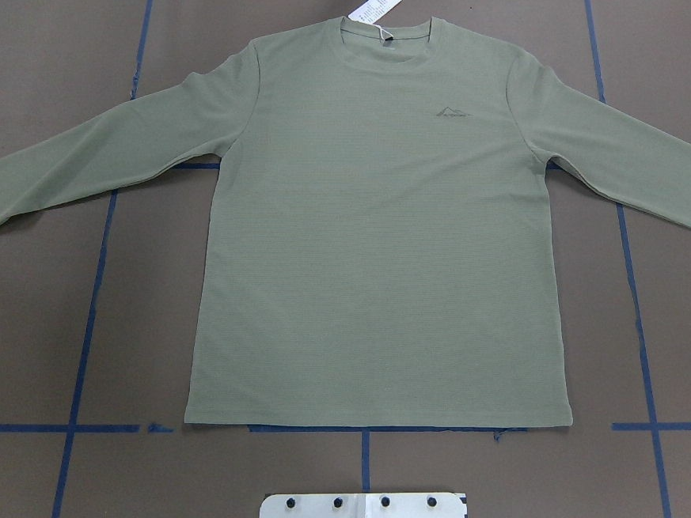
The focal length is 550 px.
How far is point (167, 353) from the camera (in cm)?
78.9
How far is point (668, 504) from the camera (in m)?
0.731
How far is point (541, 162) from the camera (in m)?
0.892
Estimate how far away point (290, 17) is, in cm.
100.9
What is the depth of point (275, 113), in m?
0.930
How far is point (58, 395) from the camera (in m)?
0.765
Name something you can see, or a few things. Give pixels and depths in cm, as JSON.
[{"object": "olive green long-sleeve shirt", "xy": [378, 250], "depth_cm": 85.0}, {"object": "white paper hang tag", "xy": [381, 1], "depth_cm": 101.9}]
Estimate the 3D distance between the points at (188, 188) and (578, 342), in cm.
64.3
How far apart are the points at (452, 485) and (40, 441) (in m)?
0.554
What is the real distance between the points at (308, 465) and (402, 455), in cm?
12.6
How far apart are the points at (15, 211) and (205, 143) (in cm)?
30.1
